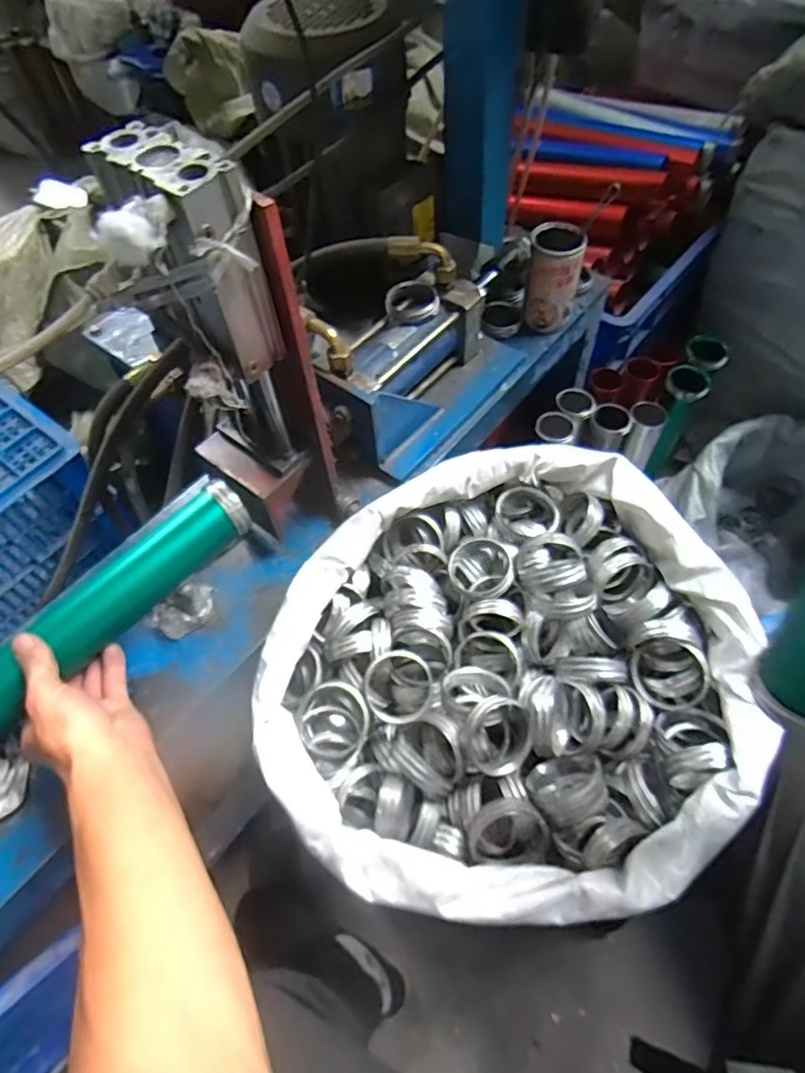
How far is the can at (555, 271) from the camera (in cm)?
71.3
